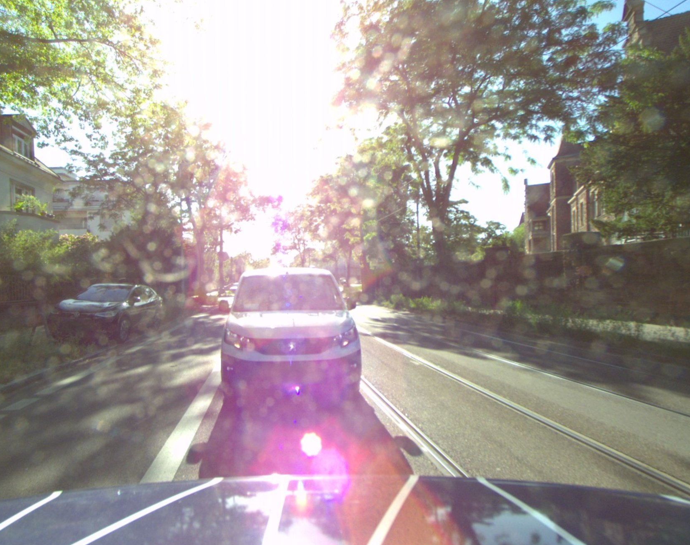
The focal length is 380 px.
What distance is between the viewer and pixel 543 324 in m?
10.4

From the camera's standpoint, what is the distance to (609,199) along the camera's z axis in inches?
767

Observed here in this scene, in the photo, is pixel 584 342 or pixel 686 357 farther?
pixel 584 342

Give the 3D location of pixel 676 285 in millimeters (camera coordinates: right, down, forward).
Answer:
(8238, 368, 11174)

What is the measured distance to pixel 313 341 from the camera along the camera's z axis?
4402mm

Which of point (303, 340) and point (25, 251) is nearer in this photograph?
point (303, 340)

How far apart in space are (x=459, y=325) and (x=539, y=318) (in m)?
3.81

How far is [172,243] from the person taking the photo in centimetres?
2820

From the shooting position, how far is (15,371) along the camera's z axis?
5828mm

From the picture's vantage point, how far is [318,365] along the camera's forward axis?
4198 millimetres

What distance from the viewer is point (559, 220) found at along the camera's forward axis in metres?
61.4

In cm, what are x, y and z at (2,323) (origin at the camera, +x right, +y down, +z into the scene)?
(-1050, 154, 1007)

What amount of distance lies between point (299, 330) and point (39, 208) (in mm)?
20721

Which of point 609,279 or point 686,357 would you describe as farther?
point 609,279

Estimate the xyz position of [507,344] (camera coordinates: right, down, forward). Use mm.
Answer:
(3986, 1850, 10415)

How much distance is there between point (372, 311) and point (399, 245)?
48633mm

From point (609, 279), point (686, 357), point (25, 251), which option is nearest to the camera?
point (686, 357)

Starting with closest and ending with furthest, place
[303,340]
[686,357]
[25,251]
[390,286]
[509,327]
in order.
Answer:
[303,340] → [686,357] → [509,327] → [25,251] → [390,286]

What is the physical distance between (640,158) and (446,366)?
40.5 ft

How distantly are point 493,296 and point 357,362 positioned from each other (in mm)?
15634

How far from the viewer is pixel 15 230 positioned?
1651 centimetres

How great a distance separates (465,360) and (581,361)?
2.18m

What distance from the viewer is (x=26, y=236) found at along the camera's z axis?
16.9m
